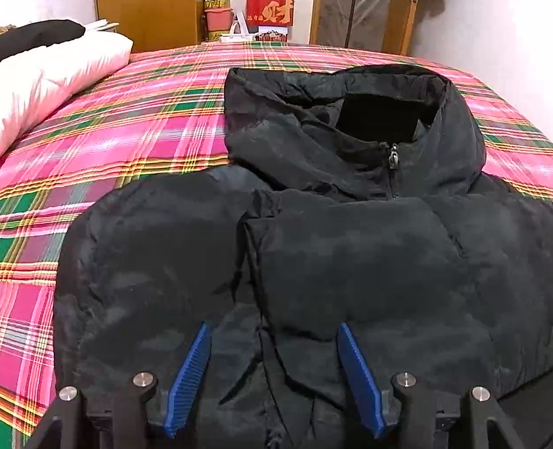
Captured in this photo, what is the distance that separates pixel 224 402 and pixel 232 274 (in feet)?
0.201

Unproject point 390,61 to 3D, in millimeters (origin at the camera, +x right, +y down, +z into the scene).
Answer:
(402, -589, 771)

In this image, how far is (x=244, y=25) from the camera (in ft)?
5.960

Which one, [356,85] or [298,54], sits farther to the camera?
[298,54]

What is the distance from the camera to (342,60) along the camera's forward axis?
2.289 feet

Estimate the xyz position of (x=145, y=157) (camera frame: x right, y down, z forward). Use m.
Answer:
(-0.153, -0.082, 0.287)

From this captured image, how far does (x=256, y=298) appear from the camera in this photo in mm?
126

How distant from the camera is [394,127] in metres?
0.221

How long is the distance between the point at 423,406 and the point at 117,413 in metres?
0.086

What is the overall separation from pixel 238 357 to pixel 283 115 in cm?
21.2

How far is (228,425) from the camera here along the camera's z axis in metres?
0.086

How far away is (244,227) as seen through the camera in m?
0.146

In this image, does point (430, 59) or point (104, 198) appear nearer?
point (104, 198)

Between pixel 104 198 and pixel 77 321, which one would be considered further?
pixel 104 198

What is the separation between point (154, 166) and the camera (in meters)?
0.275

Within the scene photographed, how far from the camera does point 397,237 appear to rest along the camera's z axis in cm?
14.6

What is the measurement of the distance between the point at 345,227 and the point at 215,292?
0.255 ft

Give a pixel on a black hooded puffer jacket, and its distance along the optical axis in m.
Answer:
(342,261), 0.135 m

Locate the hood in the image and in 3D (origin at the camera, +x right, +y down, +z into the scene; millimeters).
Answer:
(347,129), at (61, -83, 219)
